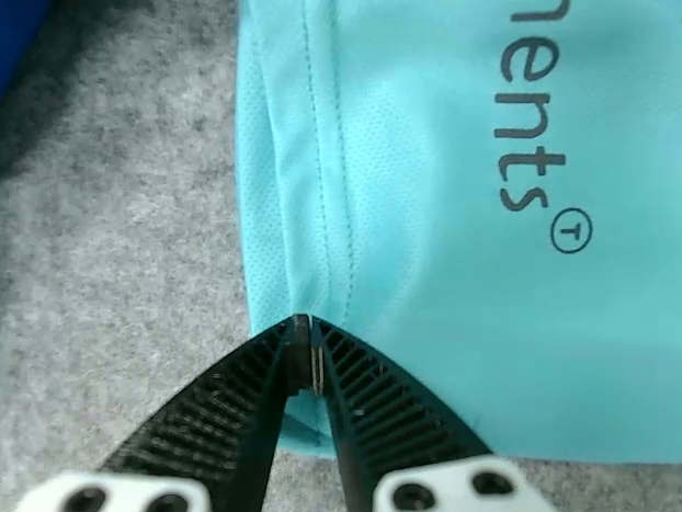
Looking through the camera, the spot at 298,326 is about 12.4 cm away.
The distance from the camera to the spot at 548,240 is 12.6 cm.
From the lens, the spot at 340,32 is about 12.1 cm away.
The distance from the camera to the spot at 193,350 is 13.6 cm.
